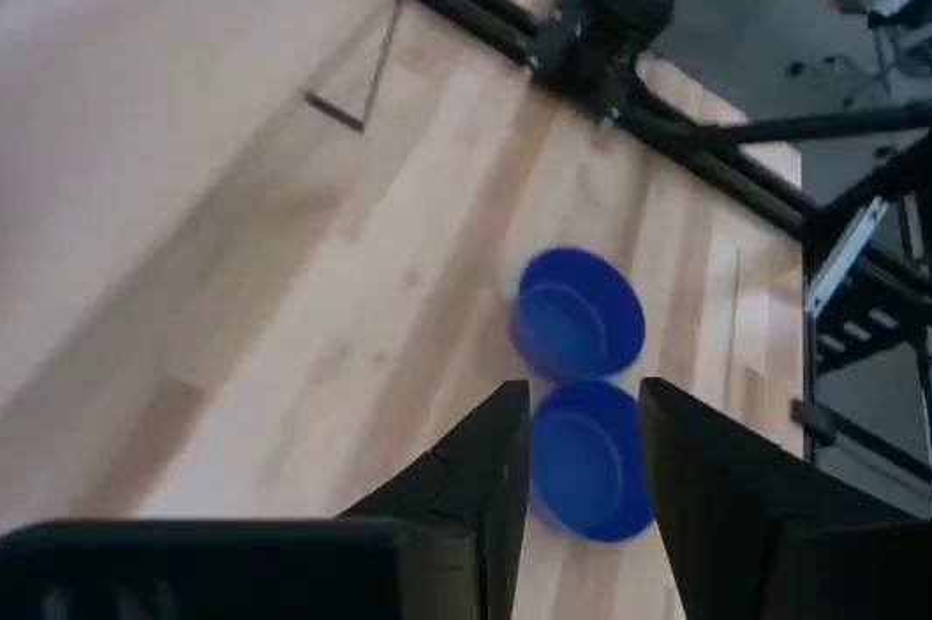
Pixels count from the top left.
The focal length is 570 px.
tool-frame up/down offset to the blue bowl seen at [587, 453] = down: 216 millimetres
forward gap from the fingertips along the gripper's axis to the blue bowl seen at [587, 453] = 302 millimetres
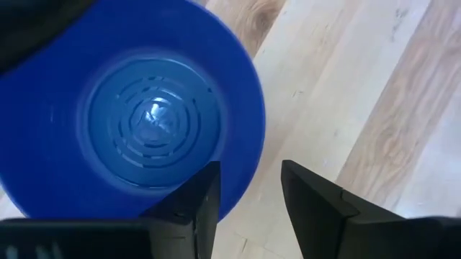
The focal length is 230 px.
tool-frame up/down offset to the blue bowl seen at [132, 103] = up: 22 millimetres
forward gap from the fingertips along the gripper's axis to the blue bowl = 47 millimetres
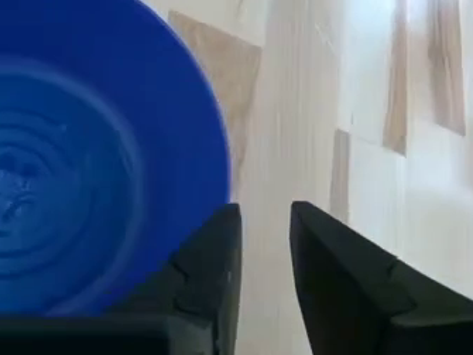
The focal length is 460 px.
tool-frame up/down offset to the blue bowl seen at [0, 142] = up: 3 millimetres
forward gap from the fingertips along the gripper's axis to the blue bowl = 50 millimetres
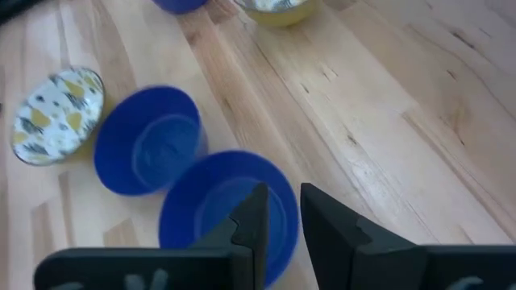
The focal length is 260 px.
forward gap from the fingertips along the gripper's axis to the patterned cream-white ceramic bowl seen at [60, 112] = 223 millimetres
